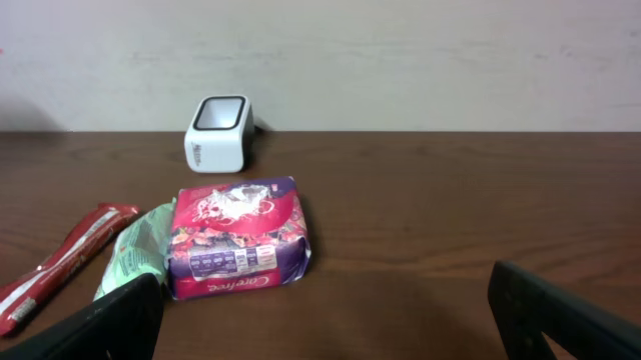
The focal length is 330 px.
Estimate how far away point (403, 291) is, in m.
0.295
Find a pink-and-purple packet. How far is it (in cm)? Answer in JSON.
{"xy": [238, 245], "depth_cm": 28.2}
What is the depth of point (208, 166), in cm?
48.6
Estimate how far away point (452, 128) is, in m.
0.580
